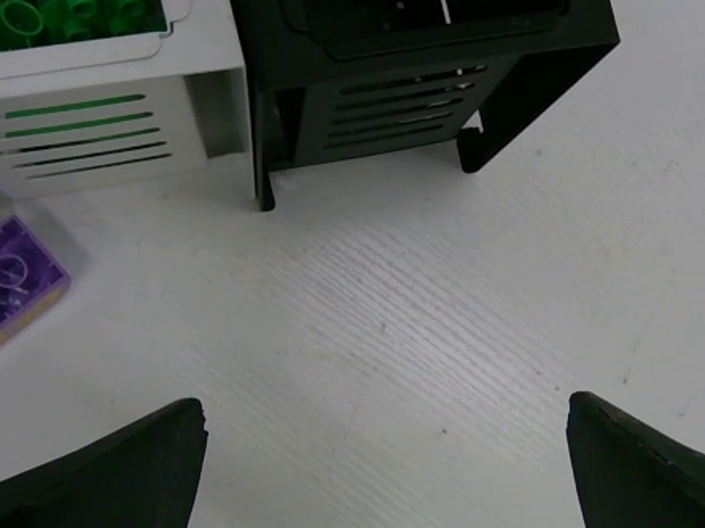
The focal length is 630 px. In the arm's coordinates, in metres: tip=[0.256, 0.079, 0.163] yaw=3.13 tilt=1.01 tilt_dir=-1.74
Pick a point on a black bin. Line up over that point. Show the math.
Black bin: pixel (377, 45)
Where the gripper would land: (324, 408)
Error right in the picture ≈ 0.001 m
Error up in the picture ≈ 0.096 m
Picture right, in the arm's axes = (cos(yaw), sin(yaw)) = (cos(3.13), sin(3.13)) = (-1.000, 0.012)
Picture up, in the arm's axes = (-sin(yaw), cos(yaw)) = (-0.012, -1.000)
Move = error right * picture right + error up * picture up = 0.001 * (-1.000, 0.012) + 0.096 * (-0.012, -1.000) = (-0.002, -0.096) m
Target = tip + move = (0.256, 0.079) + (-0.002, -0.096) = (0.254, -0.017) m
Distance to move = sqrt((-0.002)^2 + (-0.096)^2) = 0.096 m
Lined up to begin with (within 0.02 m)? 0.096 >= 0.02, so no
